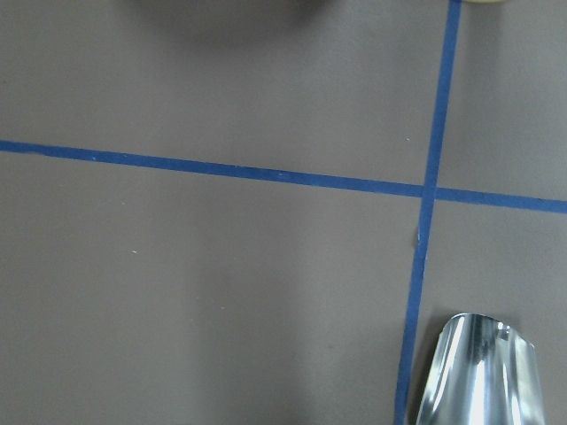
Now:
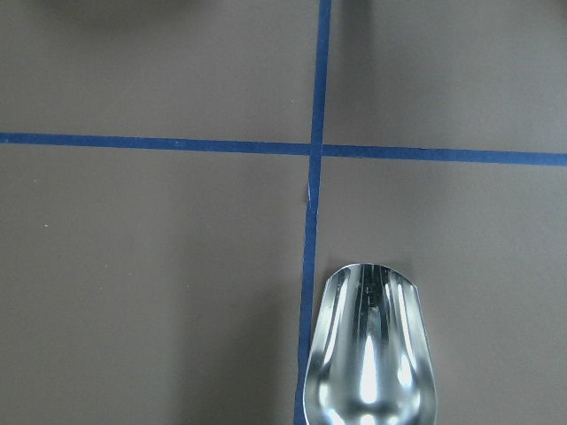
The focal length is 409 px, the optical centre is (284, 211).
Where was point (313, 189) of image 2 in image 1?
[423, 233]
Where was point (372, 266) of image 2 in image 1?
[483, 317]
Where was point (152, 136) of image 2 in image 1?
[254, 166]
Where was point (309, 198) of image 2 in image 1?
[419, 243]
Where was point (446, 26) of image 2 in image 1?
out of view
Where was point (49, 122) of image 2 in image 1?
[141, 142]
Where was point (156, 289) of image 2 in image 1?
[250, 324]
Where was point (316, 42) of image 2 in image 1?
[437, 78]
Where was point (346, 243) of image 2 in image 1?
[455, 291]
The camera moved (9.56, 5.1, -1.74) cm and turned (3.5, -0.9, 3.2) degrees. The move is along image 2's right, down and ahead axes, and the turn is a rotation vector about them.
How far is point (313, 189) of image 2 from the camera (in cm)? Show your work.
Same point in image 1: (423, 233)
Lens distortion: small
Corrected for the turn = (423, 233) rotated by (-3.5, 0.9, -3.2) degrees = (433, 250)
Parallax in x = 433 - 313 = 120 px
Pixels from centre = 433 - 284 = 149 px
Depth = (focal length × move right - pixels from centre × move ahead) / parallax = (409 × 9.56 - 149 × (-1.74)) / 120 = (3910.04 - (-259.26)) / 120 = 4169.3 / 120 = 34.7 cm
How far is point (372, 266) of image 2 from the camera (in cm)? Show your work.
Same point in image 1: (483, 317)
Lens distortion: small
Corrected for the turn = (483, 317) rotated by (-3.5, 0.9, -3.2) degrees = (501, 333)
Parallax in x = 501 - 372 = 129 px
Pixels from centre = 501 - 284 = 217 px
Depth = (focal length × move right - pixels from centre × move ahead) / parallax = (409 × 9.56 - 217 × (-1.74)) / 129 = (3910.04 - (-377.58)) / 129 = 4287.62 / 129 = 33.2 cm
